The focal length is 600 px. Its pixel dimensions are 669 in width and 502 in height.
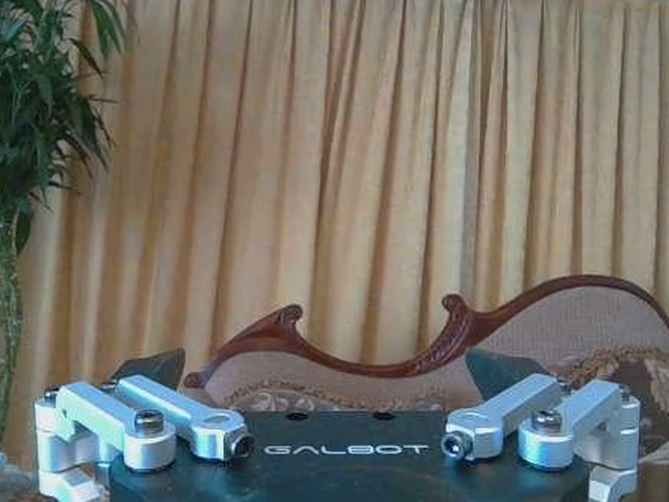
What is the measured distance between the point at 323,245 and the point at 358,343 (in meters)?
0.452

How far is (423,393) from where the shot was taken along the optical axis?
197.7cm

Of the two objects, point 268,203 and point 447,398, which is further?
point 268,203

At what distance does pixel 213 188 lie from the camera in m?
2.562

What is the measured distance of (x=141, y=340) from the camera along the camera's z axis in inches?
100.18

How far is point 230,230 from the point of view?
257.6 cm

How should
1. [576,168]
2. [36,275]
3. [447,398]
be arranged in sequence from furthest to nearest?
[576,168], [36,275], [447,398]

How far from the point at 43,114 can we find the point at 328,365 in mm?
1248

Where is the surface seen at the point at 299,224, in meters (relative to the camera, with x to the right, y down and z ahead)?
(-0.154, -0.116, 2.576)

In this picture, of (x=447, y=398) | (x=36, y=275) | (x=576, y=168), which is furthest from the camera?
(x=576, y=168)

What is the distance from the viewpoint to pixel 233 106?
257.2cm

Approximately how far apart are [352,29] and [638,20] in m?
1.335

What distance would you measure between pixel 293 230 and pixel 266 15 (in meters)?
0.966

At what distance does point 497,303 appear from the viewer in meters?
2.668

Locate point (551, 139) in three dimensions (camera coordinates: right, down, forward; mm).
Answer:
(985, -507, 2745)

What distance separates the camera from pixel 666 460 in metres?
1.646

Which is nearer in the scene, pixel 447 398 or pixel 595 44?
pixel 447 398

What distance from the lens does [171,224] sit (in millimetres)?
2541

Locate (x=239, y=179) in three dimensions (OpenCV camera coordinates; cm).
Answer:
(-42.0, -31.5, 257.8)

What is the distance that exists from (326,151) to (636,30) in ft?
5.095

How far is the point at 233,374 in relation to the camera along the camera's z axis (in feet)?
6.439

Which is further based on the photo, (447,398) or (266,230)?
(266,230)

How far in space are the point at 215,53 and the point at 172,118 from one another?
345mm
